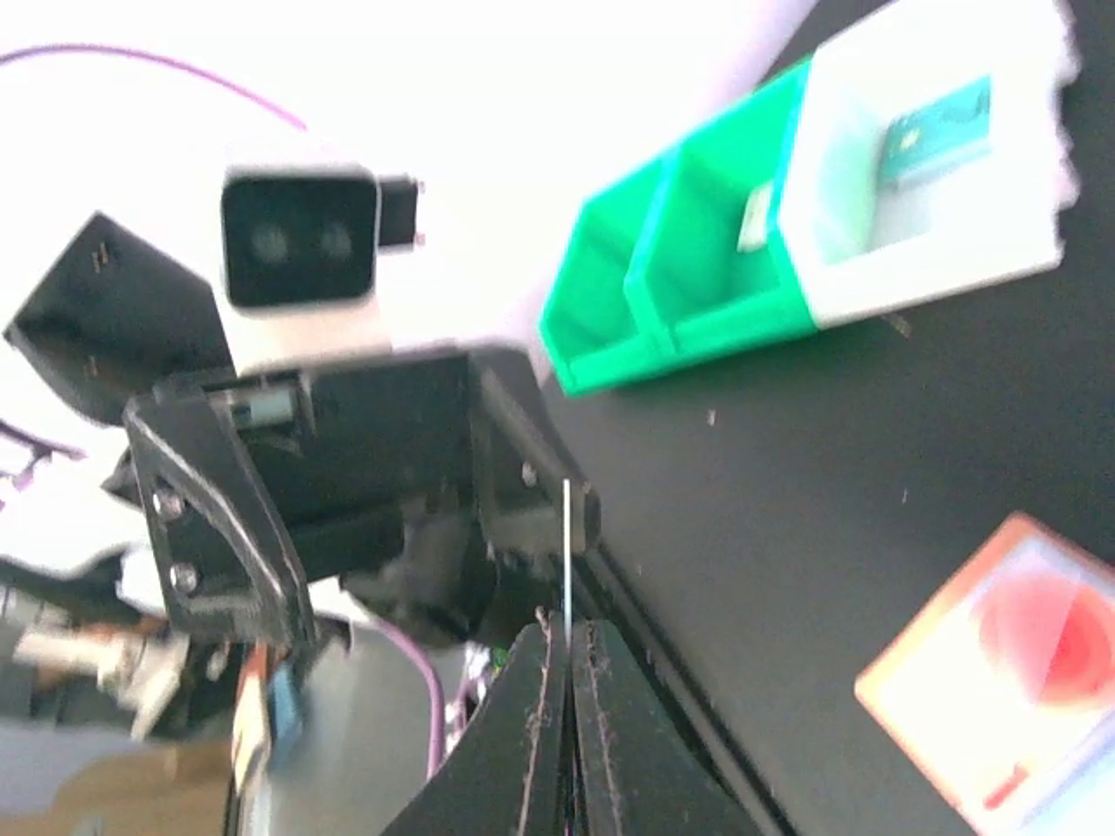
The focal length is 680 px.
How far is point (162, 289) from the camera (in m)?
0.245
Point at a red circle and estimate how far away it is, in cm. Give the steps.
Location: (1047, 626)
Endpoints: (1047, 573), (1047, 704)
Size in the image = 704 - 573 = 131 px
Real size ≈ 4.9 cm
Depth = focal length * real size / size in the image = 680 * 4.9 / 131 = 25.4 cm
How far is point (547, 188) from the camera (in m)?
0.690
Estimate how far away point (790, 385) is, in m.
0.429
